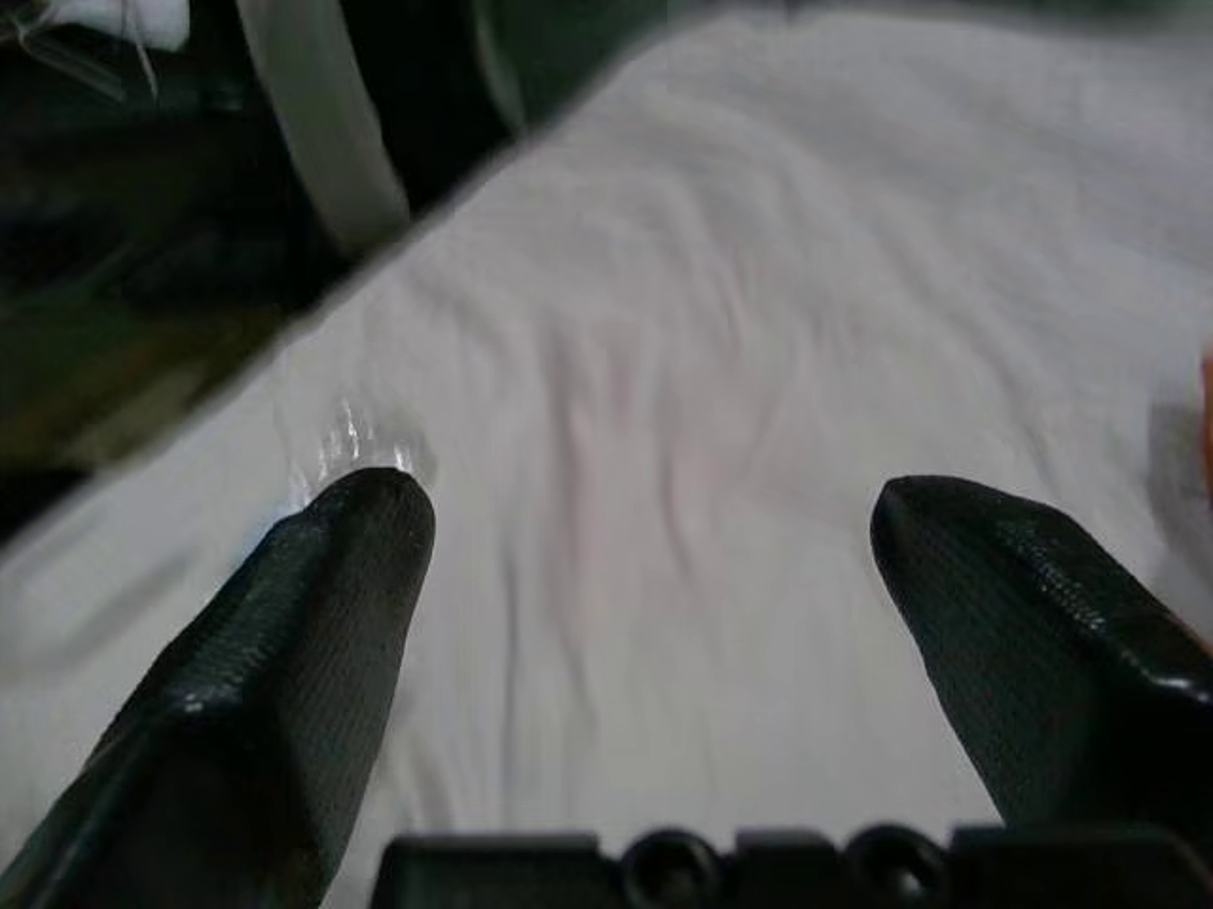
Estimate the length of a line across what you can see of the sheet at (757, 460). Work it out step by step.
Physical size ≈ 53.1 cm
Edges: (146, 460), (1196, 460)
Size in the image = 1196 - 146 = 1050 px
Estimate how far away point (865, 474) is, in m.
0.35
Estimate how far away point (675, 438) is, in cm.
38.3
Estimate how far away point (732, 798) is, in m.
0.26
